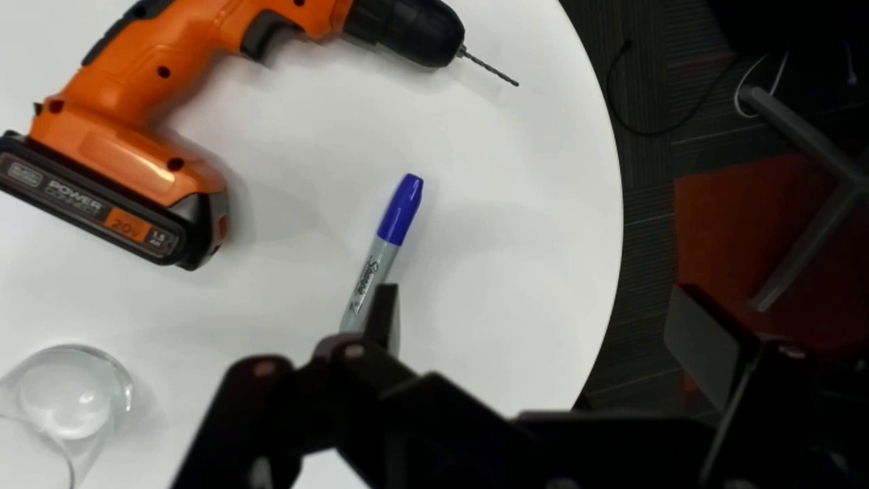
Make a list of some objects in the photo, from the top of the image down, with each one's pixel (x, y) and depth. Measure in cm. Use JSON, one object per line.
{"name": "orange cordless drill", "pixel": [91, 157], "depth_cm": 25.9}
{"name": "blue sharpie marker", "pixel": [403, 206], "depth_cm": 34.1}
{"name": "clear drinking glass", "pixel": [60, 408], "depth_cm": 34.8}

